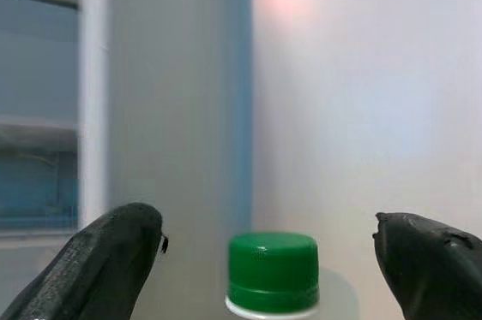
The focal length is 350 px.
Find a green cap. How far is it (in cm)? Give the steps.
Location: (272, 271)
Edges: (228, 272), (318, 272)
Size in pixels = 318 - 228 = 90 px
Actual size: about 2.4 cm
Depth = focal length * actual size / size in pixels = 350 * 2.4 / 90 = 9.3 cm
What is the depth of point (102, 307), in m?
0.07
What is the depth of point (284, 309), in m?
0.09
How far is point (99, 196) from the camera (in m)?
0.10
